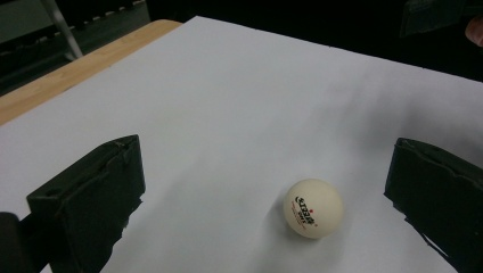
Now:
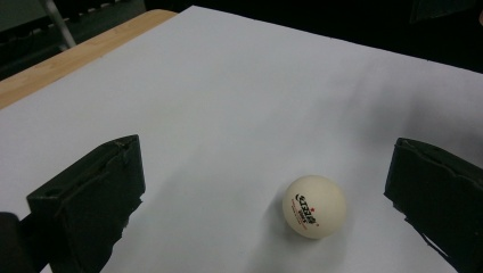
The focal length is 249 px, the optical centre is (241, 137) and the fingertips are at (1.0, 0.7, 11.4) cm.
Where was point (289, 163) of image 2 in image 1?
[290, 167]
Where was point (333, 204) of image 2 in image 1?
[330, 205]
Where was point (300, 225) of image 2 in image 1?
[300, 226]
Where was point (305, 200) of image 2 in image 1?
[305, 202]
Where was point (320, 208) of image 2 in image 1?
[318, 210]
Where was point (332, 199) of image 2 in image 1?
[329, 201]
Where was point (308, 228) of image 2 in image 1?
[307, 228]
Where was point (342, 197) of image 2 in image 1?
[339, 199]
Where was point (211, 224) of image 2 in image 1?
[214, 226]
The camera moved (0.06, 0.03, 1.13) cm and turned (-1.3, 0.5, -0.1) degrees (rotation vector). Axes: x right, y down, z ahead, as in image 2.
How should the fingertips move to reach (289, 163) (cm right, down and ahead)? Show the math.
In image 1: (290, 167)
Lens distortion: small
Without the rotation = (290, 167) rotated by (1.3, -0.5, 0.1) degrees = (288, 161)
Parallax in y = 161 − 163 = -2 px, too small to triangulate
Depth ≈ 21.1 cm
Right of the camera = (x − centre x) × depth ÷ focal length = (289 − 241) × 21.1 ÷ 249 = 4.1 cm
Down from the camera = (y − centre y) × depth ÷ focal length = (163 − 137) × 21.1 ÷ 249 = 2.2 cm
Offset = (right, down, depth) − fingertips = (4.1, 2.2, 21.1) − (1.0, 0.7, 11.4) = (3.1, 1.5, 9.7) cm
Would the fingertips close on that exact spot? no
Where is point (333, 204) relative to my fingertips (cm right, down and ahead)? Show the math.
In image 1: (330, 205)
Lens distortion: small
Without the rotation = (330, 205) rotated by (1.3, -0.5, 0.1) degrees = (327, 199)
Parallax in x = 327 − 333 = -6 px, too small to triangulate
Depth ≈ 14.6 cm
Right of the camera = (x − centre x) × depth ÷ focal length = (333 − 241) × 14.6 ÷ 249 = 5.4 cm
Down from the camera = (y − centre y) × depth ÷ focal length = (204 − 137) × 14.6 ÷ 249 = 3.9 cm
Offset = (right, down, depth) − fingertips = (5.4, 3.9, 14.6) − (1.0, 0.7, 11.4) = (4.4, 3.2, 3.2) cm
Would the fingertips close on that exact spot? no
